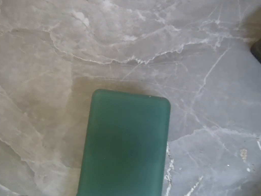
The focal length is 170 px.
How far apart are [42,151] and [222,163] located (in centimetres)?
17.2

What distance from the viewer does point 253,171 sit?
0.165 metres

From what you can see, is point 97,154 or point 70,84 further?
point 70,84

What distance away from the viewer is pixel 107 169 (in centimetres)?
13.7

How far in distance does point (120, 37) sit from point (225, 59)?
4.23 inches

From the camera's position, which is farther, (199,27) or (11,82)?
(199,27)

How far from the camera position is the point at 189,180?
0.528 ft

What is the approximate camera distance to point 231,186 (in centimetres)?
16.2

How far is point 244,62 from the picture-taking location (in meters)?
0.187

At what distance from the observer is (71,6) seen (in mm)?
188

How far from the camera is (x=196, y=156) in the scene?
166mm

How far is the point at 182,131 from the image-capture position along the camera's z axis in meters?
0.170

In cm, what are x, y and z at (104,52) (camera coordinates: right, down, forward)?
(-2.9, -4.4, 18.1)

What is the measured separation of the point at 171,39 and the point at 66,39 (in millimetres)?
112

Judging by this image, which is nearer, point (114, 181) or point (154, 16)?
point (114, 181)

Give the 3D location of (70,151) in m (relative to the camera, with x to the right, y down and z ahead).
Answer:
(-0.060, 0.050, 0.159)

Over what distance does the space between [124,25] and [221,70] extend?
0.350ft
